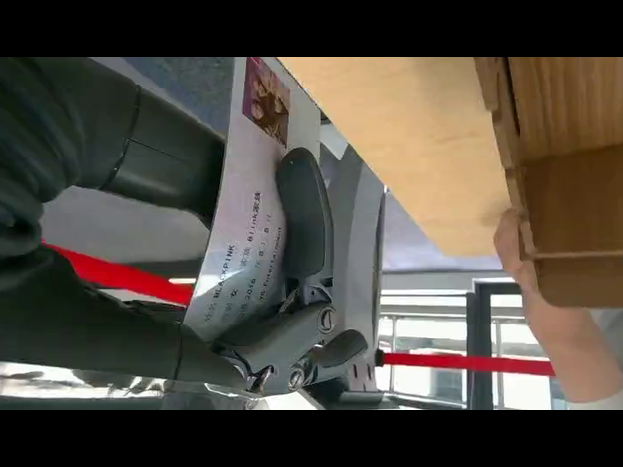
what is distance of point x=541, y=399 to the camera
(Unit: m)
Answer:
2.826 meters.
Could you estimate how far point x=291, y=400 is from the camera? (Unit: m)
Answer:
3.118 meters.
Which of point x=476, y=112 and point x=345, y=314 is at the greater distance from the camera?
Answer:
Point x=345, y=314.
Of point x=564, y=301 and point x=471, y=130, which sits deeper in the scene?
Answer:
Point x=471, y=130.
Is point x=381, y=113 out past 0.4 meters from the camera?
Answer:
Nope.
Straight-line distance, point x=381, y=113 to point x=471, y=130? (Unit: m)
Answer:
0.070 meters.
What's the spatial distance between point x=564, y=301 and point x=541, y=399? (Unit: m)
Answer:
3.334 meters.
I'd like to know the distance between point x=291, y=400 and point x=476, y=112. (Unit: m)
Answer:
3.232 meters.
